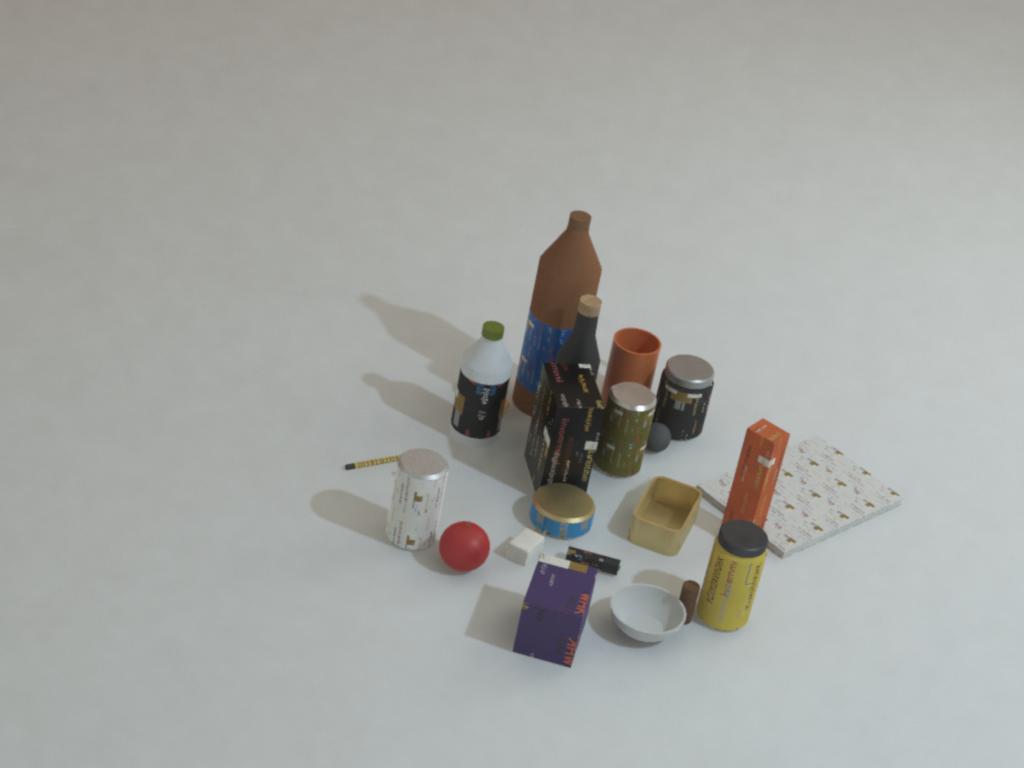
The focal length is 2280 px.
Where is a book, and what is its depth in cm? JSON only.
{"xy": [813, 497], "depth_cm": 316.9}
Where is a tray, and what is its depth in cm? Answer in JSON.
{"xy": [664, 516], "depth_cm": 309.1}
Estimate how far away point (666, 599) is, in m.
2.907
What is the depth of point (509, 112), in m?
4.008
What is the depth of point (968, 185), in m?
4.063
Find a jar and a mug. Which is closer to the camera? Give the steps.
Jar: at (732, 575), depth ≈ 285.8 cm
Mug: at (631, 359), depth ≈ 321.9 cm
Compare the depths: 285.8 < 321.9
Closer to the camera: jar
